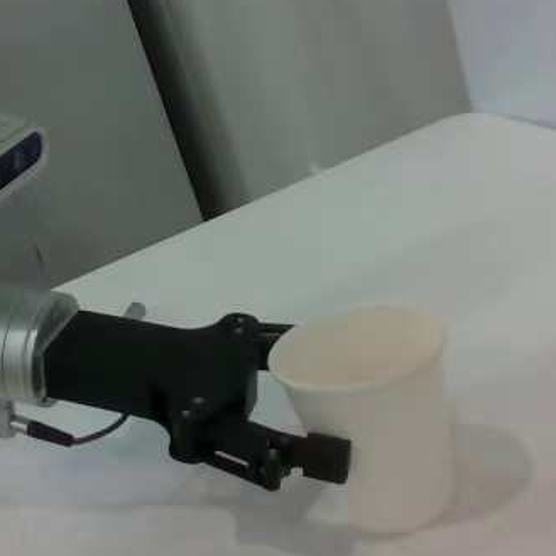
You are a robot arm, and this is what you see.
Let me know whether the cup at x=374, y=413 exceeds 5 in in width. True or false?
False

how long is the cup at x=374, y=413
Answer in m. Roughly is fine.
About 0.10 m

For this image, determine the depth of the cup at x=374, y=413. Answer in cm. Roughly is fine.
About 41 cm

